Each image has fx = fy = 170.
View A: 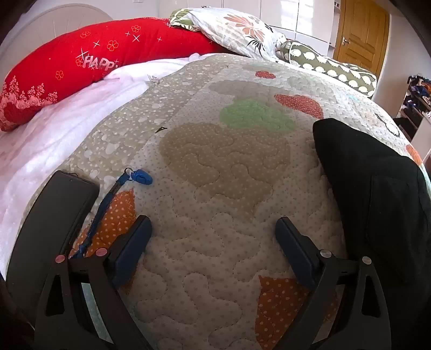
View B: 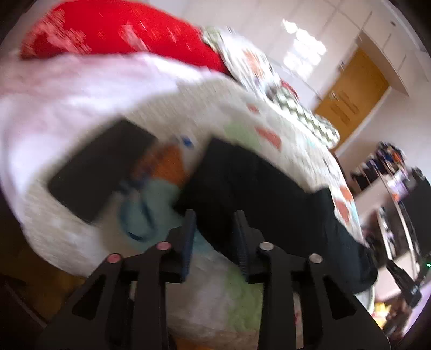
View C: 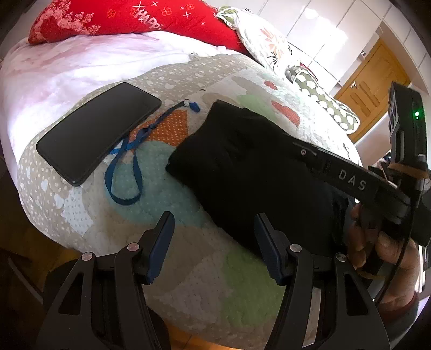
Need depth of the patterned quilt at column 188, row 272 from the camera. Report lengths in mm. approximately 114 mm
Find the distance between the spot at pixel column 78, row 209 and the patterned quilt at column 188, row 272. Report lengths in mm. approximately 103 mm
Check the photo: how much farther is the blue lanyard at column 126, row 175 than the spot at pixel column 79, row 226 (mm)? approximately 36 mm
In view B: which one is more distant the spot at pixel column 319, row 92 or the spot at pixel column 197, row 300 the spot at pixel column 319, row 92
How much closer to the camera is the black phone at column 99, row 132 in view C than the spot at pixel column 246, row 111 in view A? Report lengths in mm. 65 mm
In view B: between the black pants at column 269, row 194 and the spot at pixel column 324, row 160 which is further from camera the spot at pixel column 324, row 160
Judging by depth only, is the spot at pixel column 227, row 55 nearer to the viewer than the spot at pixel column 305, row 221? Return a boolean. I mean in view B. false
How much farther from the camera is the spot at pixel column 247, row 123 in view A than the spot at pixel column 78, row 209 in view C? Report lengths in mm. 81 mm
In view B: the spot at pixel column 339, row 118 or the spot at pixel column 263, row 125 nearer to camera the spot at pixel column 263, row 125
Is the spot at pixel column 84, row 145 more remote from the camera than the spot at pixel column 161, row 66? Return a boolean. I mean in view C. false
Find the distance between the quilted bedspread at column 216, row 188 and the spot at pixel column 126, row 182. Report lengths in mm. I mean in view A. approximately 76 mm
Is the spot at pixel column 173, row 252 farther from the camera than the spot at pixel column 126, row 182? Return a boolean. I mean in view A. false
